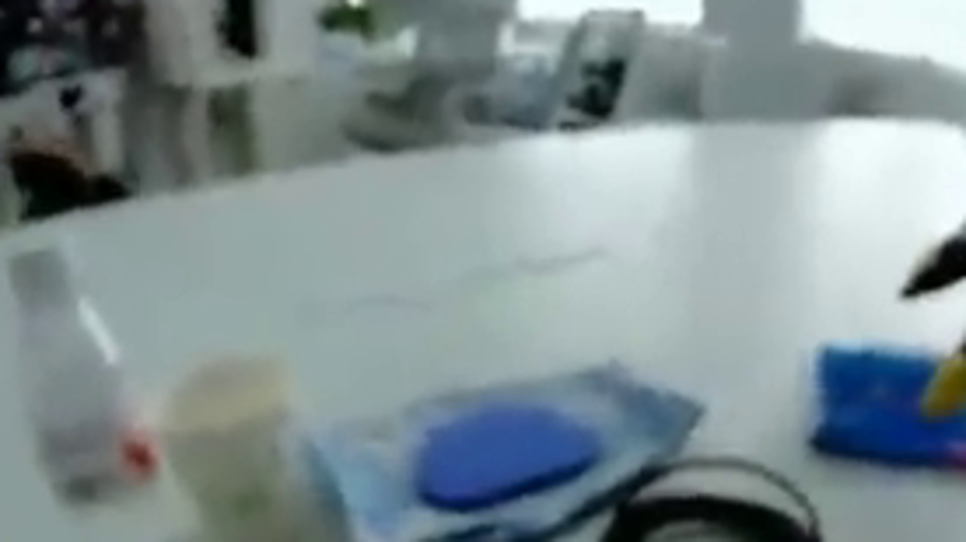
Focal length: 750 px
| the blue disc seen at x=495, y=452 estimated length (inches) | 3.9 |
